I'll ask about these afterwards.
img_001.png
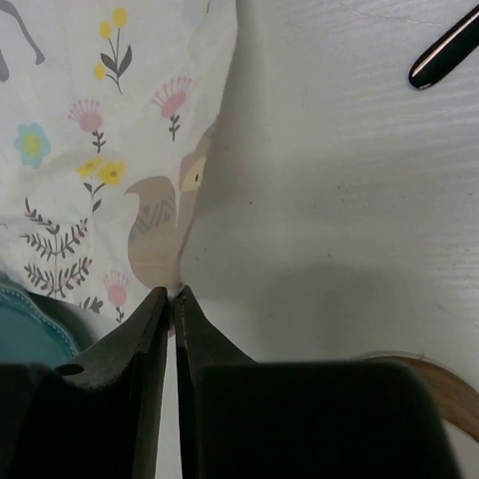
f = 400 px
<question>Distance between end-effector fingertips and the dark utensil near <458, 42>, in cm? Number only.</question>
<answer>13.1</answer>
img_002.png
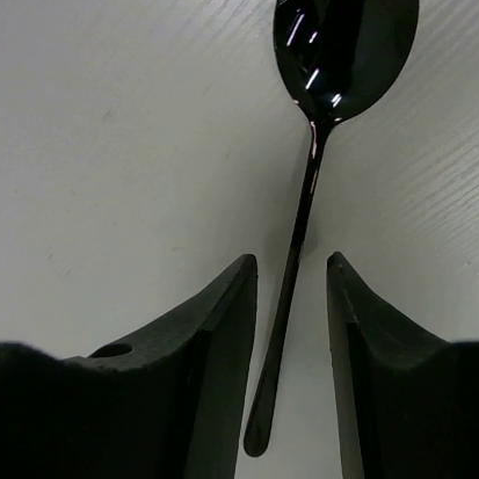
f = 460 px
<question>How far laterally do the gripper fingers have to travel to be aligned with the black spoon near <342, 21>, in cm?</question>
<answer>right 1.5</answer>
